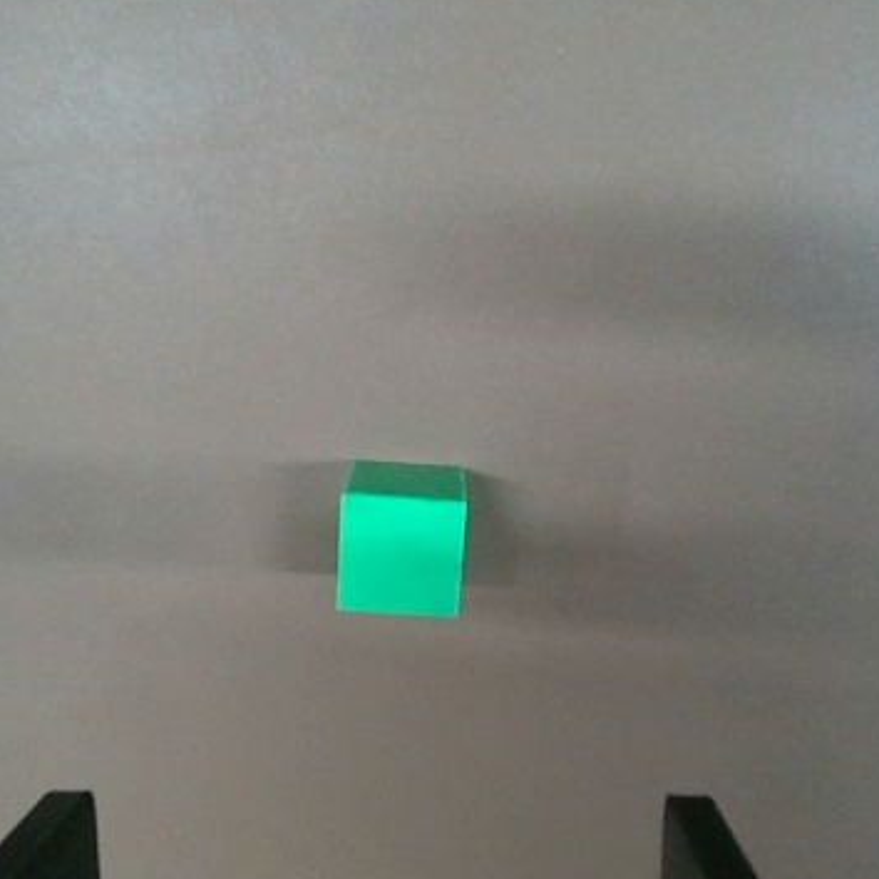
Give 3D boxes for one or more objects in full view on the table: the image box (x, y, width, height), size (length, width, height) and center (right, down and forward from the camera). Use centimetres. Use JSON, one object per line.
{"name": "green cube", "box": [338, 462, 129, 156], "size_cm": [3.7, 3.4, 3.7], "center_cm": [-1.0, 2.6, 27.8]}

